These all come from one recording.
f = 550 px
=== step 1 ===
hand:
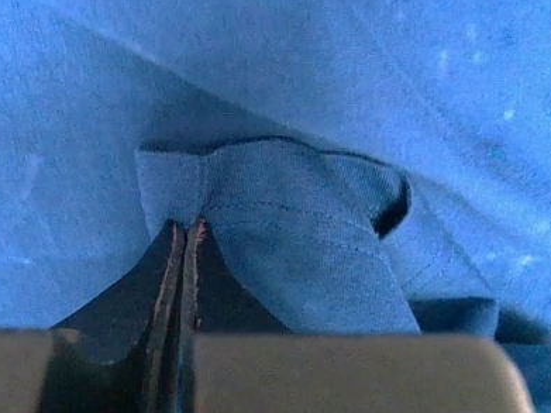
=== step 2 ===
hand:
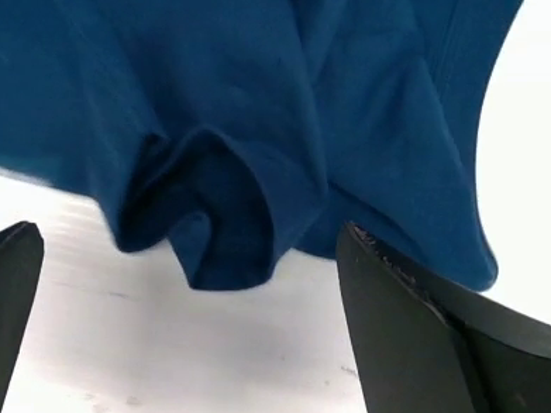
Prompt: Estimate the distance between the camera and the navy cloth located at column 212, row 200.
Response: That's 22.1 cm.

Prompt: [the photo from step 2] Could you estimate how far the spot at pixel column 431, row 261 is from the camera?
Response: Somewhere near 24.2 cm.

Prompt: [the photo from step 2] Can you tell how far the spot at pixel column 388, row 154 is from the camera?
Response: Roughly 23.2 cm from the viewpoint.

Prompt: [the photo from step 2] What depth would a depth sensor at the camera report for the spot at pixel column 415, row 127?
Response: The spot at pixel column 415, row 127 sits about 23.1 cm away.

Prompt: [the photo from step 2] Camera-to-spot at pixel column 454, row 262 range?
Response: I'd say 24.2 cm.

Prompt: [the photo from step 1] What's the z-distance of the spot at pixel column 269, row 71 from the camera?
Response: It's about 13.2 cm away.

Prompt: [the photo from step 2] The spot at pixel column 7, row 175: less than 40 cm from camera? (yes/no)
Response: Yes.

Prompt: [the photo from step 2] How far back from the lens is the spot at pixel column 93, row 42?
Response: Somewhere near 19.7 cm.

